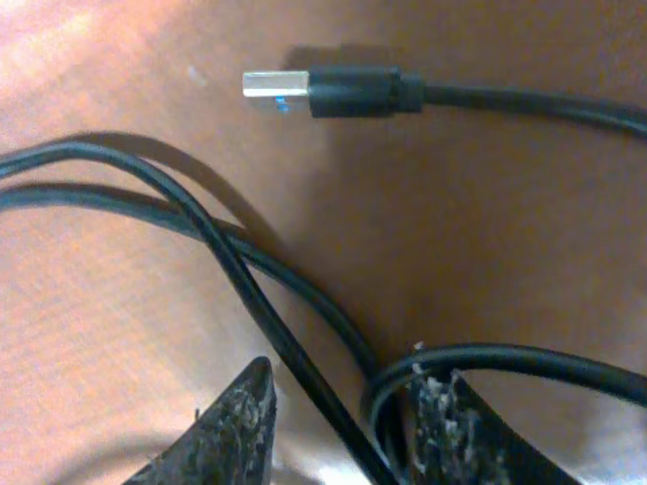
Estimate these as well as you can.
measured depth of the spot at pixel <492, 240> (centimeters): 9.0
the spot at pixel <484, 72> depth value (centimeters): 8.8
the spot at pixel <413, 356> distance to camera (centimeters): 8.8
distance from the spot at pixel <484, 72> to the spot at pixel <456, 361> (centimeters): 5.8
